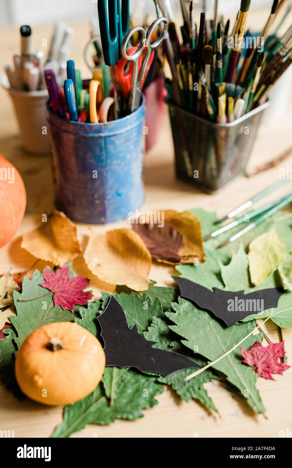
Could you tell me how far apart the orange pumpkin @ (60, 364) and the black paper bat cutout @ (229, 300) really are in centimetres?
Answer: 18.5 centimeters
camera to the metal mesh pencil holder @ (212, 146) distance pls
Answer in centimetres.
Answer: 72.2 centimeters
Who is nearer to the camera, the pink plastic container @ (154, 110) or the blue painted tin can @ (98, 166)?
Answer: the blue painted tin can
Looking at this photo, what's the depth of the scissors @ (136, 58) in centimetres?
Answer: 62.6 centimeters
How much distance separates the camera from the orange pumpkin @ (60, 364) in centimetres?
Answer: 52.5 centimeters
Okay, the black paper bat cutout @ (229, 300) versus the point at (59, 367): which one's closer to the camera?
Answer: the point at (59, 367)
